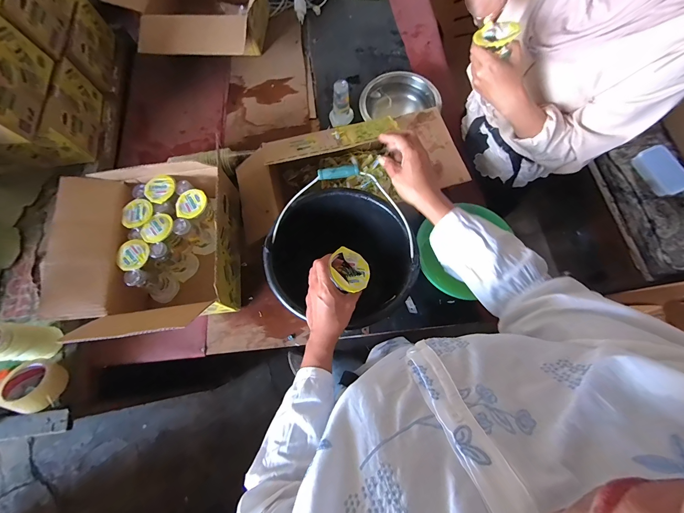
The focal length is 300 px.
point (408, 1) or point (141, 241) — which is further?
point (408, 1)

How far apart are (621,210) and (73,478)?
7.953ft

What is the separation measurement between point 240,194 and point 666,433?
804 millimetres

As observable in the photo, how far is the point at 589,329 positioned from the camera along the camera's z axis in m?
0.31

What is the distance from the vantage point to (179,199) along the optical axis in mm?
701

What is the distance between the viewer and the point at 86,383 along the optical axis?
698 millimetres

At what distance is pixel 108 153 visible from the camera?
2.762 ft

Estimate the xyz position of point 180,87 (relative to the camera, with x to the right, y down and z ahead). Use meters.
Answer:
(-0.526, -0.550, 0.970)

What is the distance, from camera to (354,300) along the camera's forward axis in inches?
19.00

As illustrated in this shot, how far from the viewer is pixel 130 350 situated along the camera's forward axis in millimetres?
696

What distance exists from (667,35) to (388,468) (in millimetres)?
670

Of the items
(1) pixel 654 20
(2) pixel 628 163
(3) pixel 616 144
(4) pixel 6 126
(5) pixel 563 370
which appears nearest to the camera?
(5) pixel 563 370

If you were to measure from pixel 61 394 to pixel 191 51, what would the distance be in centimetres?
94.8

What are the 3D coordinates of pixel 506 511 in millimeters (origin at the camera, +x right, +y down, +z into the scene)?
(92, 143, 167)

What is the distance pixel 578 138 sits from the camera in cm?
54.4

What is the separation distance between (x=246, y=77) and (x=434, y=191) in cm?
82.7

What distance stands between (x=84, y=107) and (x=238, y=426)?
4.059 ft

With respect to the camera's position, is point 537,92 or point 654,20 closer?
point 654,20

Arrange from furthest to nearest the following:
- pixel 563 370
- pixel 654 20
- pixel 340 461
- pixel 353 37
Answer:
pixel 353 37
pixel 654 20
pixel 563 370
pixel 340 461

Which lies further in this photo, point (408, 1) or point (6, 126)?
point (408, 1)

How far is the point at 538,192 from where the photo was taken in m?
1.43

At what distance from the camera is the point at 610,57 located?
47.1 cm

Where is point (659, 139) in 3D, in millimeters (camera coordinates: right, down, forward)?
(1397, -516, 1308)
